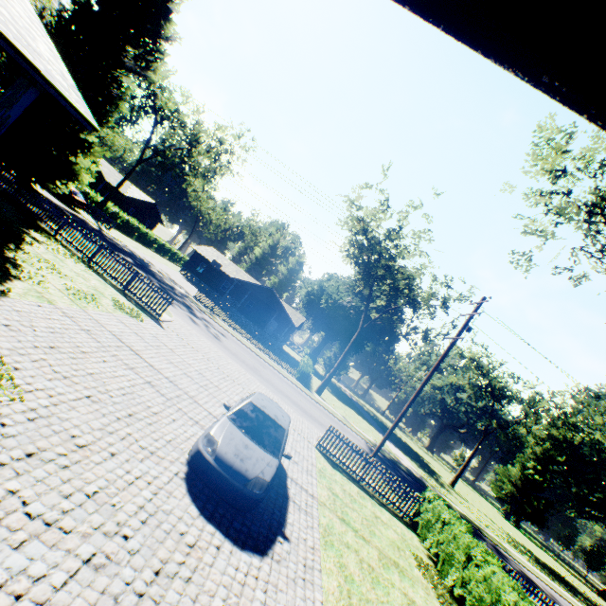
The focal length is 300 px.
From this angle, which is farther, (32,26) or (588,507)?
(588,507)

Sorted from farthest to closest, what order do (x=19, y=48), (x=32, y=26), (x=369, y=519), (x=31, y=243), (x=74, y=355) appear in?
(x=31, y=243)
(x=369, y=519)
(x=74, y=355)
(x=32, y=26)
(x=19, y=48)

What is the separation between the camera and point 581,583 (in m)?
47.3

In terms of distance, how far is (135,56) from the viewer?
16453 millimetres

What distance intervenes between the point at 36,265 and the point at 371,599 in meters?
14.4

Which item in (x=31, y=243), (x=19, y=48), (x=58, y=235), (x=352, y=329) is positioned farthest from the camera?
(x=352, y=329)

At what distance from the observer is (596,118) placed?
589 millimetres

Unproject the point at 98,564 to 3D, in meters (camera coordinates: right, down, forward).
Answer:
(-2.54, 3.26, 3.77)

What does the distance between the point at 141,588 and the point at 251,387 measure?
12179mm

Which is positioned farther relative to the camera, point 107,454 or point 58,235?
point 58,235

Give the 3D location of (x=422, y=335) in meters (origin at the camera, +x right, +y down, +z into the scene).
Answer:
(13.69, 3.73, 34.62)

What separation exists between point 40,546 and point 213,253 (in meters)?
51.4

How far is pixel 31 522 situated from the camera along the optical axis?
12.1 feet

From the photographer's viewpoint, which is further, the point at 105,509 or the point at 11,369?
the point at 11,369

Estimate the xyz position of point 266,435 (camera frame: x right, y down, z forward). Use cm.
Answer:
(-92, 334, 766)

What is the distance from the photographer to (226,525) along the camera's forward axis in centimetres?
590

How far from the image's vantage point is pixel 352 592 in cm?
672

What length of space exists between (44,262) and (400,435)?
2701 inches

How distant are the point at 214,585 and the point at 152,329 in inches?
424

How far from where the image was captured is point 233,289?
4850 cm

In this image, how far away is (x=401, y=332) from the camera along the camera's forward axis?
32938mm

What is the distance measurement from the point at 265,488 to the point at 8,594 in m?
4.21

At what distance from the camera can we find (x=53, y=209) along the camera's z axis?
1648 centimetres
